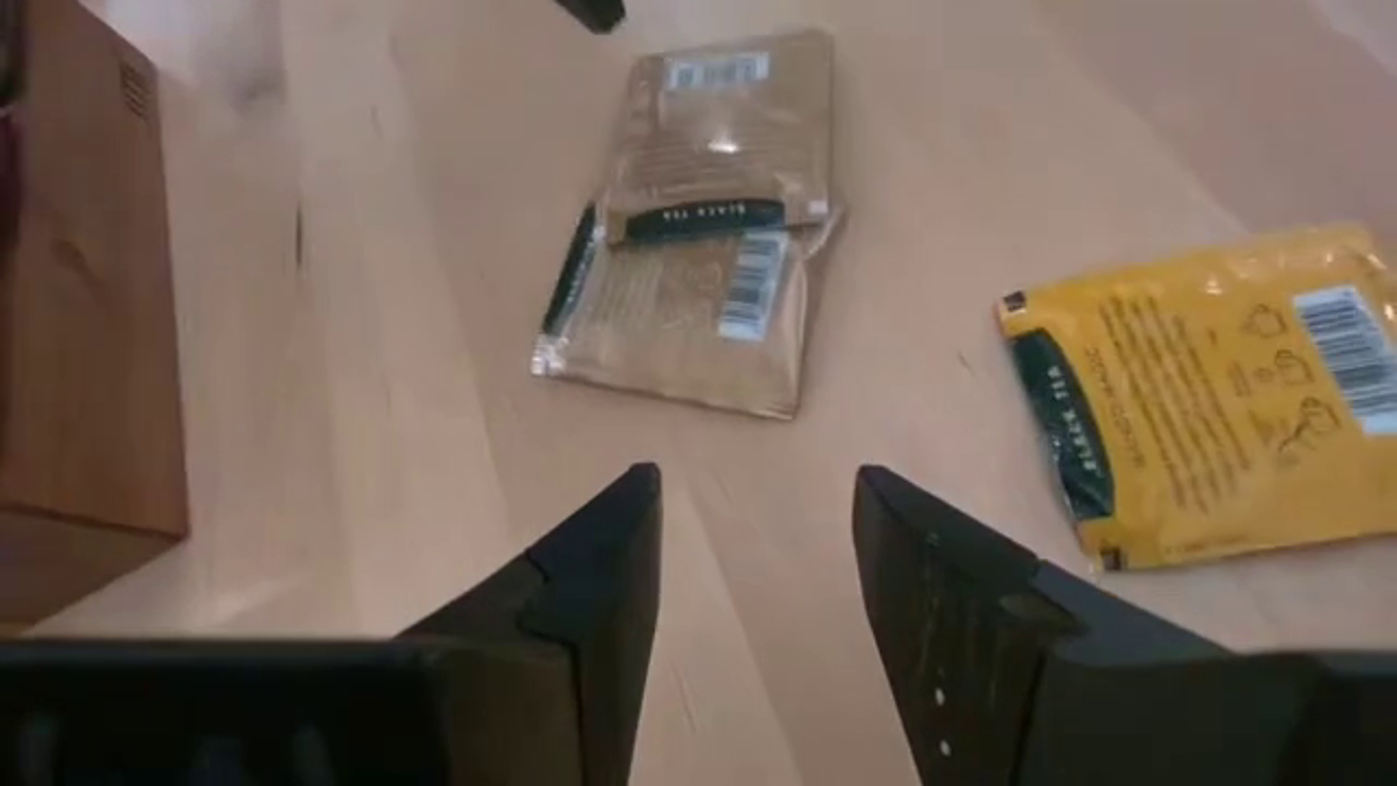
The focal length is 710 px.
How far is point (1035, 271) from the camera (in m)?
0.169
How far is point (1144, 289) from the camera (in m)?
0.155
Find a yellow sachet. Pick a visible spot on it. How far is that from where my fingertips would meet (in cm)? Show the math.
Where the fingertips would meet: at (764, 512), depth ≈ 10.9 cm
Yellow sachet: at (1219, 394), depth ≈ 14.3 cm
Ahead = object depth - fingertip depth = 14.3 - 10.9 = 3.4 cm
Right of the fingertips ≈ 9.6 cm
Down from the fingertips ≈ -1.8 cm
Total distance = √(ahead² + right² + down²) = √(3.4² + 9.6² + (-1.8)²) = 10.3 cm
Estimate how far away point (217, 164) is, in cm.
27.9
